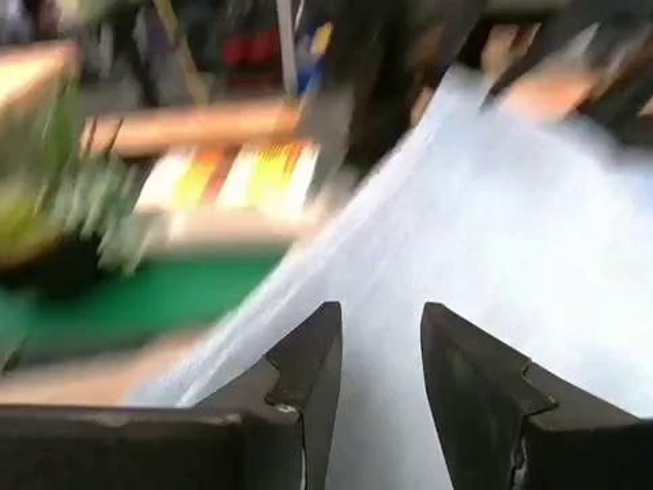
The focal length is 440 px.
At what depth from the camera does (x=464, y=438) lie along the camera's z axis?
0.076m

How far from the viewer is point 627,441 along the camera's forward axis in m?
0.039

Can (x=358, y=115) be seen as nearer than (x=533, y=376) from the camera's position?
No

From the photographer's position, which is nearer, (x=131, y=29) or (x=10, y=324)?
(x=10, y=324)

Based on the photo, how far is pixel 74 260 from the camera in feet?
0.922

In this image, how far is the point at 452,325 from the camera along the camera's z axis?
0.089 m

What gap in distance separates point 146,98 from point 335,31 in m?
1.856

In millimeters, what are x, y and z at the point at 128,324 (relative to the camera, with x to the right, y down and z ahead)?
(-130, 52, 288)

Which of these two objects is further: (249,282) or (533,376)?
(249,282)

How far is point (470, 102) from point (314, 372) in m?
0.227

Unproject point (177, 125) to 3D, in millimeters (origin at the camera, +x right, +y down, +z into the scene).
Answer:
(-174, -139, 515)

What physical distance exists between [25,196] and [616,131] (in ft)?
1.344

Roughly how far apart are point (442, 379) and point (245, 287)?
228 mm

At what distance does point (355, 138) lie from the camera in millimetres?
343

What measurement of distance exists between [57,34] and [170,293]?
1634mm

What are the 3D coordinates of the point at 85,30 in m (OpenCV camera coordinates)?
(-0.813, -0.721, 1.479)

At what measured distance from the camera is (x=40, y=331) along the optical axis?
29.4 centimetres

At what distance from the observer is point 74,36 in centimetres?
147.1

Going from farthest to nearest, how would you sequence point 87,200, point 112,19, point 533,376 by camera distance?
point 112,19 → point 87,200 → point 533,376

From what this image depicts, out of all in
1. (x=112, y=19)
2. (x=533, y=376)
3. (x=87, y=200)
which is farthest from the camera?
(x=112, y=19)

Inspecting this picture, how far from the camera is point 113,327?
0.288m

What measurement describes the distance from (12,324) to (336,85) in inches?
11.36

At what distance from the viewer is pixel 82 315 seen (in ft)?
0.988
